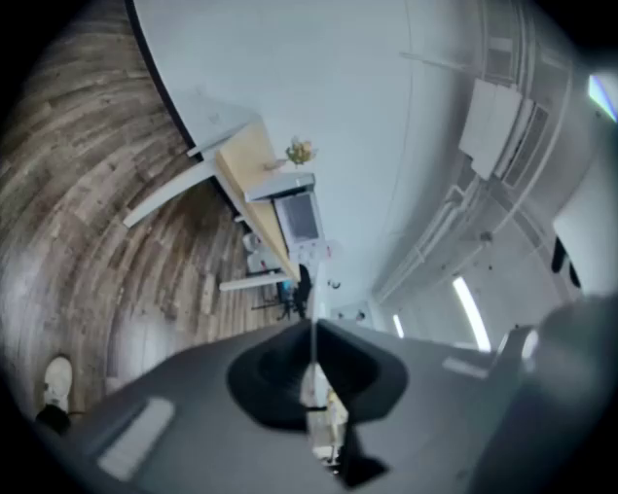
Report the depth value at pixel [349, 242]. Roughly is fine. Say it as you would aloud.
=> two hundred sixty-five centimetres
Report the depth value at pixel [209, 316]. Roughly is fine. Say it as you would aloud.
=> ninety-nine centimetres
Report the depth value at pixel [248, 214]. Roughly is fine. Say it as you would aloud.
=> fifty-seven centimetres
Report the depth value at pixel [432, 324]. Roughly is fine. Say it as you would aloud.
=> three hundred fourteen centimetres
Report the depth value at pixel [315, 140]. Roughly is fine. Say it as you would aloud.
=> one hundred twenty-one centimetres
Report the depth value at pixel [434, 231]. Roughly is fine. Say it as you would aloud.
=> two hundred seven centimetres
